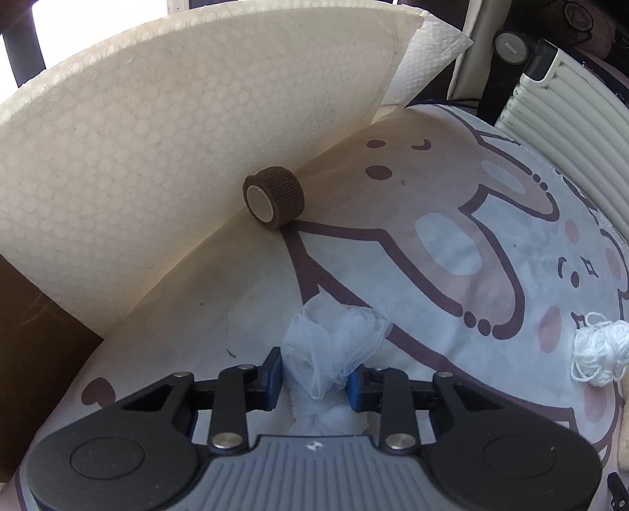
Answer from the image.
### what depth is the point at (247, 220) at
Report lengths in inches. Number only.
8.8

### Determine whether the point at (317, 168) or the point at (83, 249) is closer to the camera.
point at (83, 249)

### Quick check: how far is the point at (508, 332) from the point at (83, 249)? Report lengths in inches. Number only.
11.3

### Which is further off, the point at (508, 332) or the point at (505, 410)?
point at (508, 332)

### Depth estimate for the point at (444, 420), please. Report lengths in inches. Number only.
2.9

